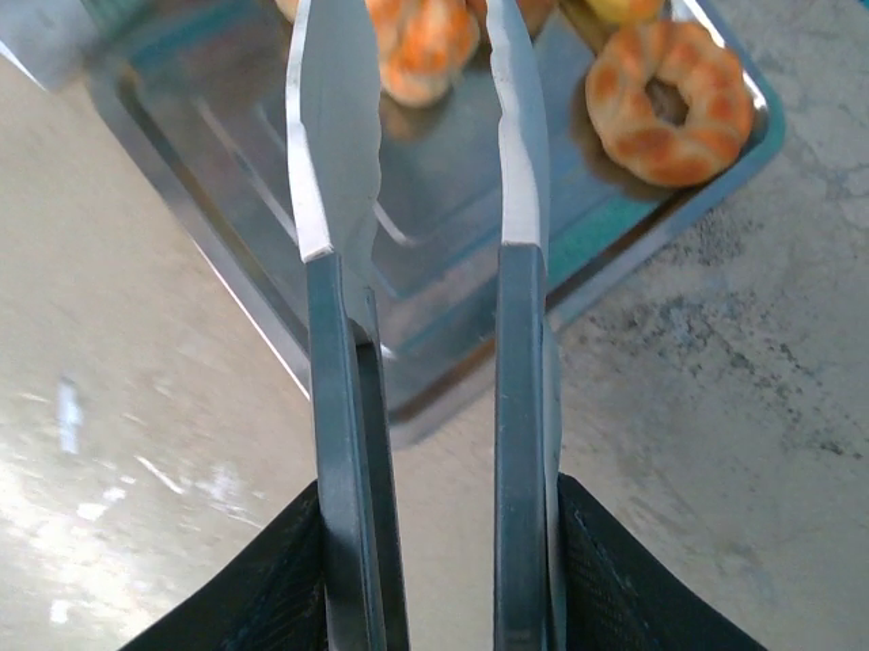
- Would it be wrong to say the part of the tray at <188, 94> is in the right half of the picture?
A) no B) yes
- B)
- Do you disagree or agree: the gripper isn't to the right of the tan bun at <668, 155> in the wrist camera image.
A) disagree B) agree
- B)
